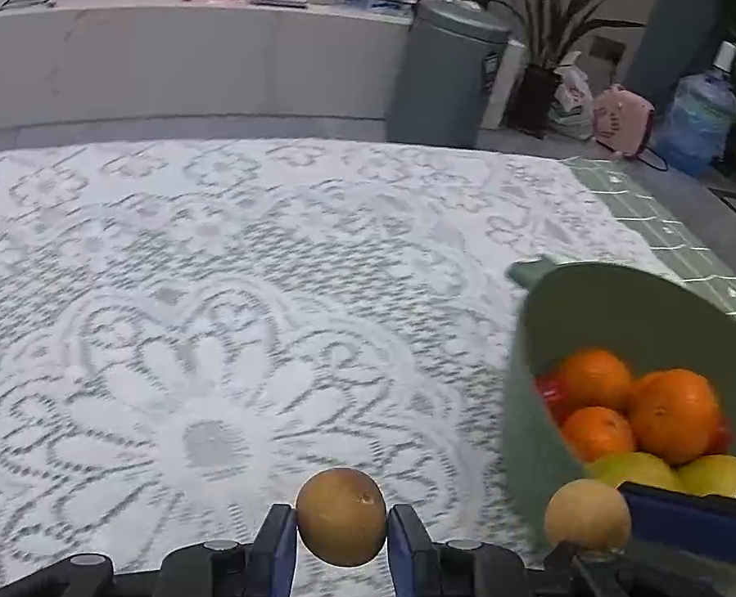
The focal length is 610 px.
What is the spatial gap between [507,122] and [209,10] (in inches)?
41.35

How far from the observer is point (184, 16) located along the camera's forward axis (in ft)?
4.362

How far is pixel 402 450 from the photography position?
29.5cm

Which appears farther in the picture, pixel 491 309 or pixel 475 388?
pixel 491 309

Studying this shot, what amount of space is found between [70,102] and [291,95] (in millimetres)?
578

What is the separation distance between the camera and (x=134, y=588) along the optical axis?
88mm

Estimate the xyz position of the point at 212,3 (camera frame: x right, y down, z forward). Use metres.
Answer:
(-0.376, -0.747, 1.367)

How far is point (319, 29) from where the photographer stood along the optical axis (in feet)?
4.882

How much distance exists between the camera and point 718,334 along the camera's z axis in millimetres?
325

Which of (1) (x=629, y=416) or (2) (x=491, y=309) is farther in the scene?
(2) (x=491, y=309)

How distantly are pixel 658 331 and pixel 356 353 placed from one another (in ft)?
0.595

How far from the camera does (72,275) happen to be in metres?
0.341

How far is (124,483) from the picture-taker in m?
0.243

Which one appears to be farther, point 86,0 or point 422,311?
point 86,0

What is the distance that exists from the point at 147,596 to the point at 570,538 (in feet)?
0.410

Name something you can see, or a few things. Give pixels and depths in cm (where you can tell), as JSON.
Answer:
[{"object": "lace cloth", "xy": [19, 320]}, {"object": "fruit", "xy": [342, 517], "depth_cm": 14.1}]

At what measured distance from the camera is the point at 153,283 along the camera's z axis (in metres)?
0.350

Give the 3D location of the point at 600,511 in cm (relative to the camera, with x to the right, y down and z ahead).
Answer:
(6.8, 6.0, 16.1)
